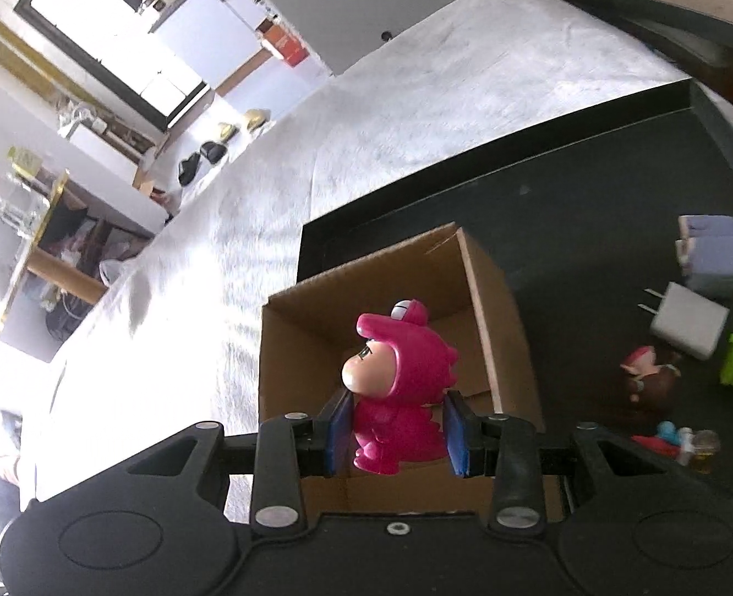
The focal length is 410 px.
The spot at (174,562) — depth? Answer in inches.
Relative to the camera, the spot at (174,562) sits at a depth of 1.7 inches.

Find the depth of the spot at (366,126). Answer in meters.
The depth of the spot at (366,126) is 0.479 meters.

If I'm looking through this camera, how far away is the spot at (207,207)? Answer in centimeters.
The depth of the spot at (207,207) is 64.8 centimeters.

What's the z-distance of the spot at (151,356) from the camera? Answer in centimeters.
The distance between the lens and the spot at (151,356) is 55.6 centimeters.

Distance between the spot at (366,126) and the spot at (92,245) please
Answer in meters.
Measured point to point, the spot at (366,126) and the spot at (92,245) are 1.341 meters apart.

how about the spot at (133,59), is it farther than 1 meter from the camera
Yes.

